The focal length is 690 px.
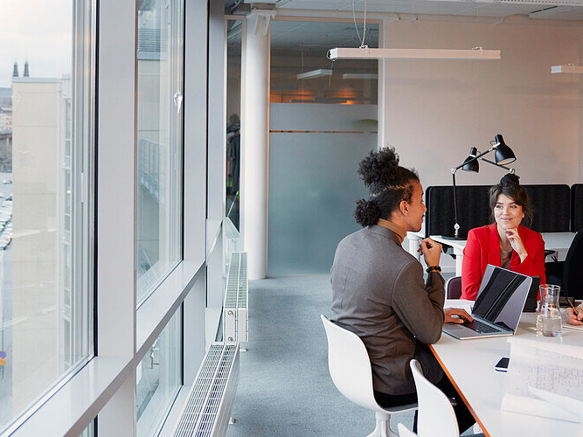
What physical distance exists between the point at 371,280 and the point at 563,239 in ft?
13.3

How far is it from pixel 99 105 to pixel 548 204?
5845 mm

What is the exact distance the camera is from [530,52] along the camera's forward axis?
27.4ft

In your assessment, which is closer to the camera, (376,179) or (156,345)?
(376,179)

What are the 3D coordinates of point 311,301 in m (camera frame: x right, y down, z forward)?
(0.20, 0.82, 6.89)

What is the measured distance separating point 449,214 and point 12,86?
18.6ft

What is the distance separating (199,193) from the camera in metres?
4.46

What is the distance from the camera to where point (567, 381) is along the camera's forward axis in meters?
2.10

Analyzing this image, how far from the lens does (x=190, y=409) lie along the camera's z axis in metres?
2.84

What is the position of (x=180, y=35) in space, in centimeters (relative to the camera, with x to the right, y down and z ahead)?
(-71, -118, 438)

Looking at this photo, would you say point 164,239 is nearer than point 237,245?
Yes

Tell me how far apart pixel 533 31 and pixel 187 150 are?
5517mm

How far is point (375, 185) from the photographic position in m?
2.94

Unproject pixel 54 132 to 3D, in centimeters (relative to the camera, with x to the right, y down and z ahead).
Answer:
(-69, -25, 197)

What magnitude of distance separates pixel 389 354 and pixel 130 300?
3.49 feet

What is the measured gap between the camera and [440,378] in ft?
9.24

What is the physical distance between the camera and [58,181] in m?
2.03

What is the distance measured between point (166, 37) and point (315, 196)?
15.0 ft

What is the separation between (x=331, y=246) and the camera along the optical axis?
328 inches

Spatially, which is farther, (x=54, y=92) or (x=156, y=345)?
(x=156, y=345)

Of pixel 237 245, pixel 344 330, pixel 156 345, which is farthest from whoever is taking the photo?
pixel 237 245

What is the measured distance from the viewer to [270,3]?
755 centimetres

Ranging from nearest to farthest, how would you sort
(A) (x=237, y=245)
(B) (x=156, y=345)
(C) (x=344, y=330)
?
(C) (x=344, y=330)
(B) (x=156, y=345)
(A) (x=237, y=245)
